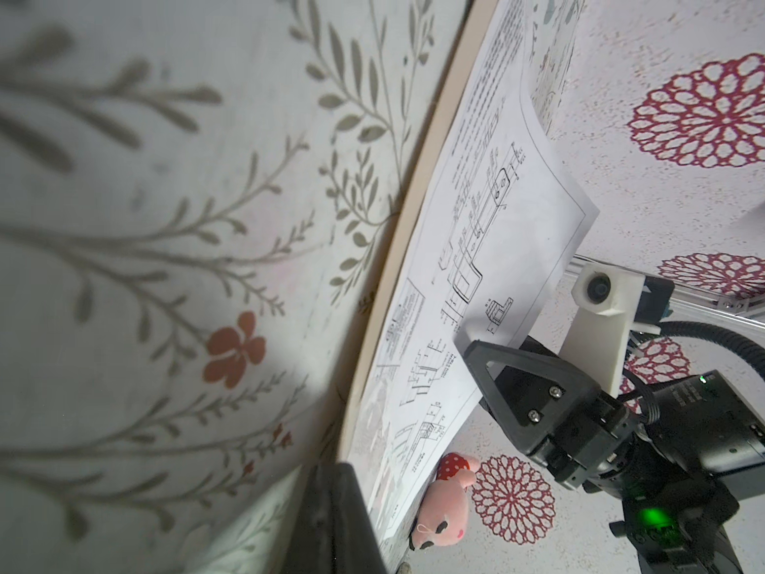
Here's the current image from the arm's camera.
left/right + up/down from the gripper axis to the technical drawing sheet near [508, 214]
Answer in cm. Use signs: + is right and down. (10.2, -4.1)
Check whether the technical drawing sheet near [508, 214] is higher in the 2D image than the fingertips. yes
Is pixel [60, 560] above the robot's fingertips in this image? no
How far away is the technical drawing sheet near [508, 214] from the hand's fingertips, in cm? 16.7
